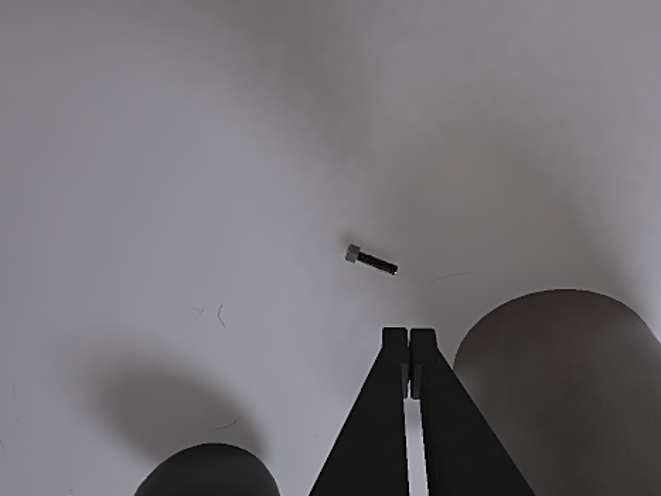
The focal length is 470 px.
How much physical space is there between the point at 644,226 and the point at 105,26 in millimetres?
192

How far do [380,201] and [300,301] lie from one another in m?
0.054

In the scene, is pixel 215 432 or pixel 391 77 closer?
pixel 391 77

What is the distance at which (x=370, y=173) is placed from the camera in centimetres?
16.4

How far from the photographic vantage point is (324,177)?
16.7 centimetres

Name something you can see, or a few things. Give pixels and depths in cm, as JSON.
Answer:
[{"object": "bolt", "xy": [368, 260], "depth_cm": 17.5}, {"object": "mug", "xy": [620, 442], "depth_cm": 11.4}]

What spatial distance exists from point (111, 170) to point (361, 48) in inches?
3.94

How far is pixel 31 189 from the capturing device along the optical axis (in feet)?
0.610

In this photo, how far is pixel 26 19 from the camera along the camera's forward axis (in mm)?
156

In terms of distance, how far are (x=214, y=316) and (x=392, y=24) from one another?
0.133 meters

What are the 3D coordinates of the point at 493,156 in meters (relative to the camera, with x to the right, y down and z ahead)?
(0.055, -0.031, 0.154)

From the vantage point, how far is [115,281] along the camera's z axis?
0.660ft

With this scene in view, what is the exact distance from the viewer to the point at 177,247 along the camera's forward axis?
0.189 meters

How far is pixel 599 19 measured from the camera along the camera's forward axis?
0.429 feet

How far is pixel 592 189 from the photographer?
15.4 cm

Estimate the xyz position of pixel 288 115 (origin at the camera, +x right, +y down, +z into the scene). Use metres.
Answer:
(-0.014, -0.044, 0.158)
